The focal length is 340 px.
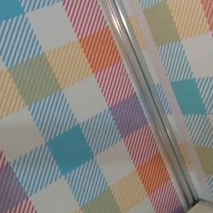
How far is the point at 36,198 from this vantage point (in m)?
0.744

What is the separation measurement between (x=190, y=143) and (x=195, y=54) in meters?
0.252

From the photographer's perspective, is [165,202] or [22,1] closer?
[22,1]

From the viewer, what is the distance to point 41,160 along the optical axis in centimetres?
75.3

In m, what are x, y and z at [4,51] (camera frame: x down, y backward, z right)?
(-0.110, -0.727, -0.203)

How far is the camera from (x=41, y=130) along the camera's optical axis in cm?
75.6

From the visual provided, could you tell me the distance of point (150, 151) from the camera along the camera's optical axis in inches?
34.99

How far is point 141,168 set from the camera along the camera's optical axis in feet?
2.862

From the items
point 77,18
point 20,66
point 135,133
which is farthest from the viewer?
point 135,133

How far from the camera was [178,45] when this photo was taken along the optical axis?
72.6cm

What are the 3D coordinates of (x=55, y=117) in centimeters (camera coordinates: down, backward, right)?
(2.6, -77.0, -11.1)

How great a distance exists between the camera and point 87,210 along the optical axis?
0.799 m

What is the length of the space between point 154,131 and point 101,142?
0.523 feet

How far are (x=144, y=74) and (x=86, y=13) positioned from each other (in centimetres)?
19.8

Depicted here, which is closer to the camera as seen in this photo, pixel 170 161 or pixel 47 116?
pixel 47 116

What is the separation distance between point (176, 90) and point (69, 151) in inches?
11.31

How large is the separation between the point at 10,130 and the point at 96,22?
1.046 ft

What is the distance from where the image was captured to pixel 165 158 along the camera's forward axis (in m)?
0.908

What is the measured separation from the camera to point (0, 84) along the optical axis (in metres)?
0.721

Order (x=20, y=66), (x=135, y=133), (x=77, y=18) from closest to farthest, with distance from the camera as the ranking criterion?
(x=20, y=66) < (x=77, y=18) < (x=135, y=133)

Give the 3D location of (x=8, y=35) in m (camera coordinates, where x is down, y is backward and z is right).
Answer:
(-0.143, -0.733, -0.196)

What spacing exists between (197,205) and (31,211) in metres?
0.424

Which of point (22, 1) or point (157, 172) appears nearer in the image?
point (22, 1)
